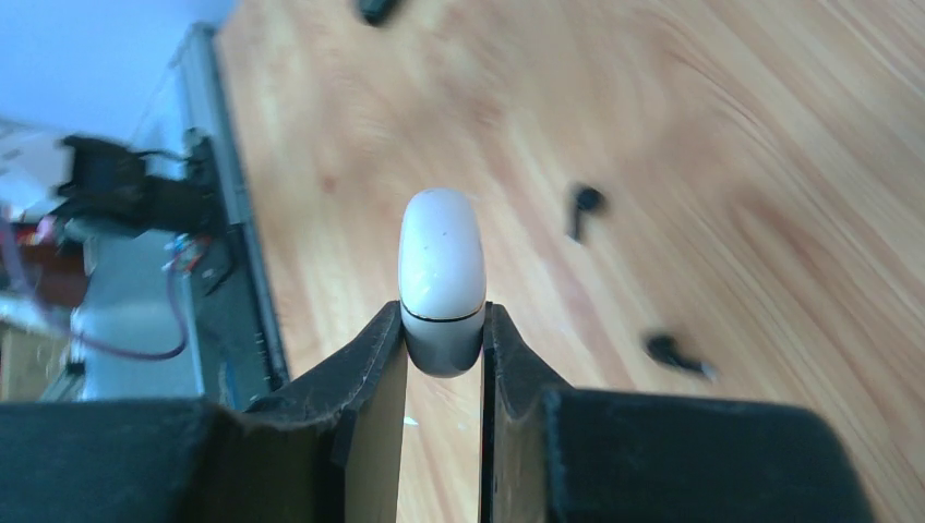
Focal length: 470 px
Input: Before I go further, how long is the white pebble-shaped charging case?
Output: ~52 millimetres.
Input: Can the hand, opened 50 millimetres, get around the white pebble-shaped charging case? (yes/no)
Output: Yes.
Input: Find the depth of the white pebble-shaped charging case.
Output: ~115 millimetres.
